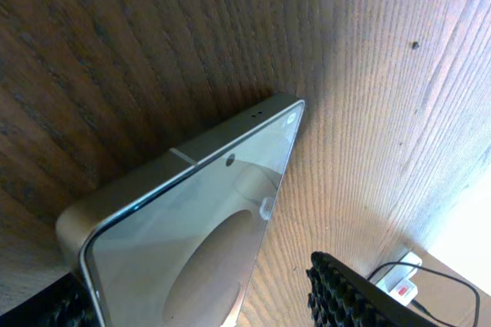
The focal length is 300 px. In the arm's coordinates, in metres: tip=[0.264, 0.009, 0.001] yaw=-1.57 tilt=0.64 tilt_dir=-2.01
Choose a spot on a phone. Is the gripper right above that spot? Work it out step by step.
Phone: pixel (161, 235)
Spot straight below the gripper: (204, 257)
Offset right in the picture ≈ -0.014 m
Offset up in the picture ≈ 0.026 m
Picture right, in the arm's axes = (cos(yaw), sin(yaw)) = (cos(-1.57), sin(-1.57)) = (0.001, -1.000)
Picture up, in the arm's axes = (-sin(yaw), cos(yaw)) = (1.000, 0.001)
Move = offset right × picture right + offset up × picture up = -0.014 × (0.001, -1.000) + 0.026 × (1.000, 0.001) = (0.026, 0.014) m
New position = tip + move = (0.264, 0.009) + (0.026, 0.014) = (0.290, 0.023) m
Distance to move = √(0.026² + 0.014²) = 0.030 m
Lined up (within 0.02 m)? 0.030 ≥ 0.02, so no
